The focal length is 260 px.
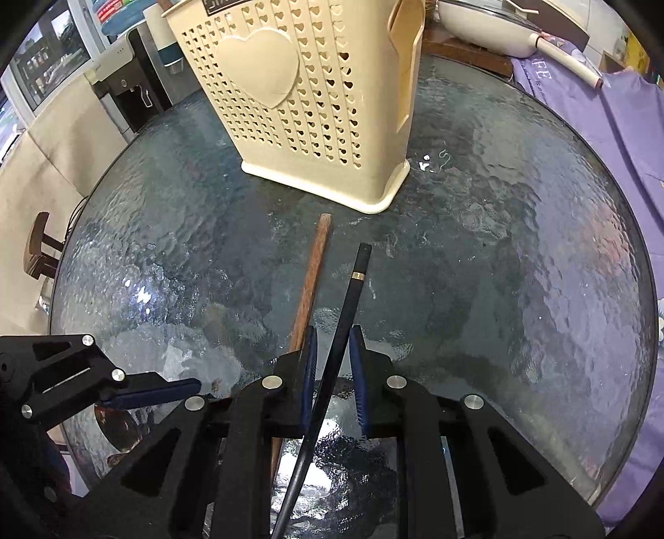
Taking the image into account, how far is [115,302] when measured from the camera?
0.165 metres

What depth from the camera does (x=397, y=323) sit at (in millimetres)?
134

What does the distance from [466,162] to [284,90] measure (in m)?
0.159

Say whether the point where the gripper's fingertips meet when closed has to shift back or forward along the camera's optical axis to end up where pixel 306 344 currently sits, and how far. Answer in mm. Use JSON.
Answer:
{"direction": "back", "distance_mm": 25}

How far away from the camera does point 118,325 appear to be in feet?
0.507

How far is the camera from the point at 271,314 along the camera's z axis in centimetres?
14.5

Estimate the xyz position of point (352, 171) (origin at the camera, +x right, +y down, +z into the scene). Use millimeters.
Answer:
(12, -56, 142)

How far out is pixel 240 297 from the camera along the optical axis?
152 millimetres

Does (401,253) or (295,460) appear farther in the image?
(401,253)

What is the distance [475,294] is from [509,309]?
2.6 centimetres

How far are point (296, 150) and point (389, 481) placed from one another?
199 millimetres

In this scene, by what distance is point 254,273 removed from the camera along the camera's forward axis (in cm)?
15.9

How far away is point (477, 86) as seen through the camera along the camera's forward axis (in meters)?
0.257

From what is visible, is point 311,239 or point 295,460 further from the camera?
point 311,239

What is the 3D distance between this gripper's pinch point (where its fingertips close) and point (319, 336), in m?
0.010

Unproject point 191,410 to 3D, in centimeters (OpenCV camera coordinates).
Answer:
(-4.3, 4.4, 6.1)

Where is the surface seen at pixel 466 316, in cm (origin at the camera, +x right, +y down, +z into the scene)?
(7.7, 2.8, 13.0)

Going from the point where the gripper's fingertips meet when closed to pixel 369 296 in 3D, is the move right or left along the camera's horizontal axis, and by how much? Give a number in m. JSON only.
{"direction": "right", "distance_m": 0.020}

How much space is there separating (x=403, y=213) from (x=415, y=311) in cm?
6.8

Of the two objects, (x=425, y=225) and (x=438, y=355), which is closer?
(x=438, y=355)

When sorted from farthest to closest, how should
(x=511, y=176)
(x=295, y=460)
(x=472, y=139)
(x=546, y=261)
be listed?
(x=472, y=139)
(x=511, y=176)
(x=546, y=261)
(x=295, y=460)

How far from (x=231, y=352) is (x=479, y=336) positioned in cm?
14.3

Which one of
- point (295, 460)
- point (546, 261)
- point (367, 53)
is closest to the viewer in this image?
point (367, 53)

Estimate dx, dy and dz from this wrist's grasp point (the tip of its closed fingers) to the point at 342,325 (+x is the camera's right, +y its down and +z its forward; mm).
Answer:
(5, -5, 8)

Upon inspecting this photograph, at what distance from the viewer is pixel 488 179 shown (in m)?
0.172

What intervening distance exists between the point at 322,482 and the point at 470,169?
24.1 cm

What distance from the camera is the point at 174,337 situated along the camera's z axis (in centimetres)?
14.5
